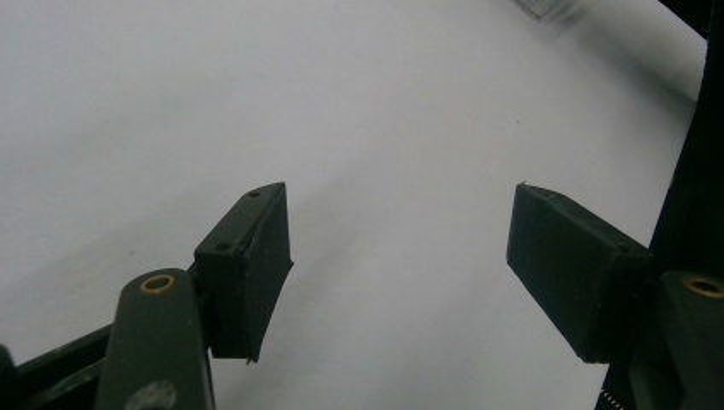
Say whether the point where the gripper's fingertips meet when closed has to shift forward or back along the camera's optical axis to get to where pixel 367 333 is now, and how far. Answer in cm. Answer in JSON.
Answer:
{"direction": "forward", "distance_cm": 4.1}

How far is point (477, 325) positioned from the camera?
0.171 m

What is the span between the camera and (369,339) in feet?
0.499

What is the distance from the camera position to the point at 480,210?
203mm

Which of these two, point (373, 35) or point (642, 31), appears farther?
point (642, 31)

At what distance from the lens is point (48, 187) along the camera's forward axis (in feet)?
0.448

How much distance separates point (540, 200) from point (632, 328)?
3.4 centimetres

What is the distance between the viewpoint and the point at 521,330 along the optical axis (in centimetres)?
17.8

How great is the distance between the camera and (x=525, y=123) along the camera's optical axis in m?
0.249

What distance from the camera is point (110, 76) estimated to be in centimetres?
16.4

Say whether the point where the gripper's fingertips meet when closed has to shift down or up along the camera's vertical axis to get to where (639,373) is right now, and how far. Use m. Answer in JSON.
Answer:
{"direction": "down", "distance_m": 0.029}

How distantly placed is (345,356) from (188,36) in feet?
0.564

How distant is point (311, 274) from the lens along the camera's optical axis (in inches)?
6.14

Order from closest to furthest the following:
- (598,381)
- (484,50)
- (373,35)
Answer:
(598,381)
(373,35)
(484,50)

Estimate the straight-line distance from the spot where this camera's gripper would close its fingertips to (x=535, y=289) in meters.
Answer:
0.043

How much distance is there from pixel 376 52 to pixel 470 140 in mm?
80

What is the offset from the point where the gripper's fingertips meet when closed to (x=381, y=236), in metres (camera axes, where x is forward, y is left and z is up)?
(0.063, 0.001, -0.013)

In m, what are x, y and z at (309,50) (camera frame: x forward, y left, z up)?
(0.212, 0.030, 0.089)

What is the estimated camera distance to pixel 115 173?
146 mm

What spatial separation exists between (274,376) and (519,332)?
0.116 meters

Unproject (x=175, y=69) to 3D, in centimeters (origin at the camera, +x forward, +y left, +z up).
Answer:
(17.7, 9.0, 6.5)

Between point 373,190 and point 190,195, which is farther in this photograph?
point 373,190

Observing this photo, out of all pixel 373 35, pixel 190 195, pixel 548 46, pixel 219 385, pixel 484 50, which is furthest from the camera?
pixel 548 46

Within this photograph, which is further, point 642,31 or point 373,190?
point 642,31

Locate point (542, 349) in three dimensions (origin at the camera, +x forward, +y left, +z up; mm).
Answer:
(177, -87, -69)

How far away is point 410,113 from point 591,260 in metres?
0.156

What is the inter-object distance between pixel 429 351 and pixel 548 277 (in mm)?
84
